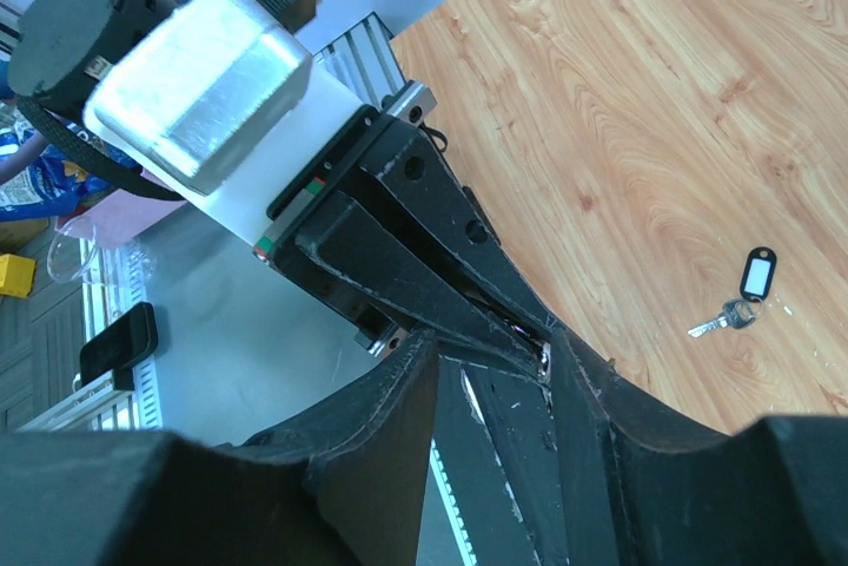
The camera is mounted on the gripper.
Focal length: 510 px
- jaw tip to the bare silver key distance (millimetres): 339
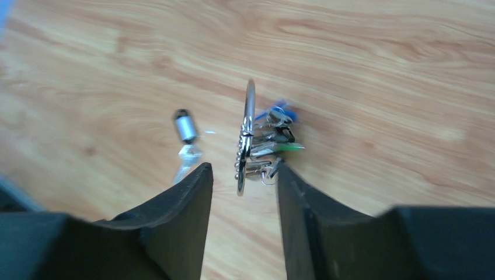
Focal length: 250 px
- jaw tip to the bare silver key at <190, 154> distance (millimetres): 170
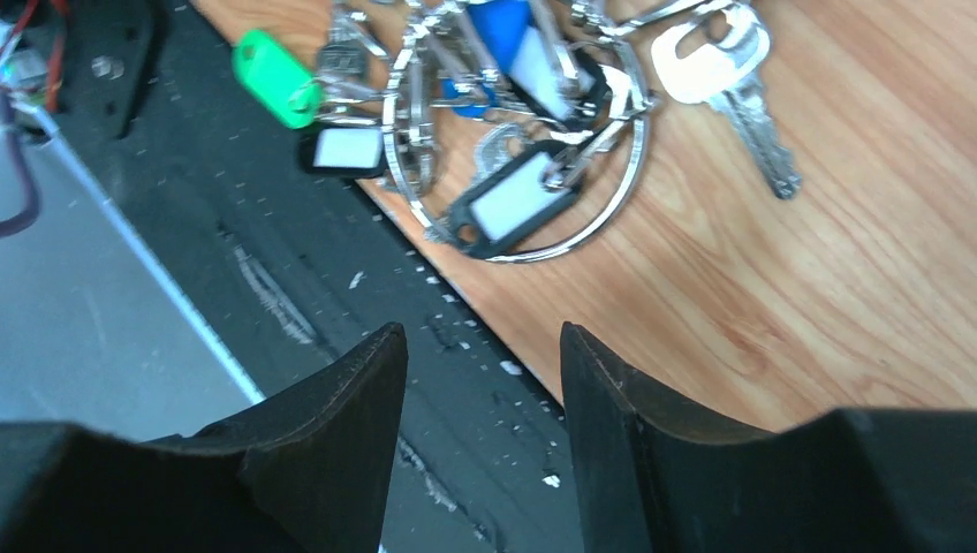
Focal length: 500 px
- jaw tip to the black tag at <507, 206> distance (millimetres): 42
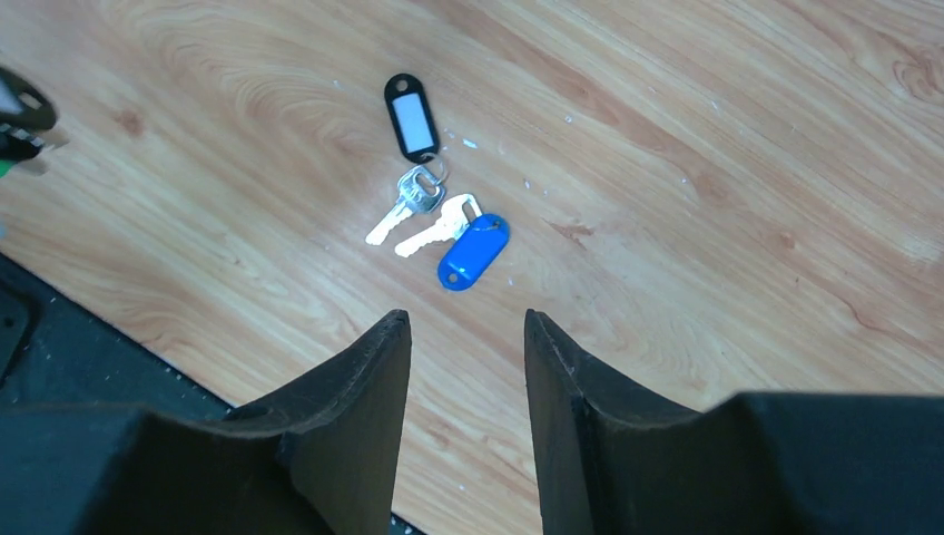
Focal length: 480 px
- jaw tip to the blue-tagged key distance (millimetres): 115
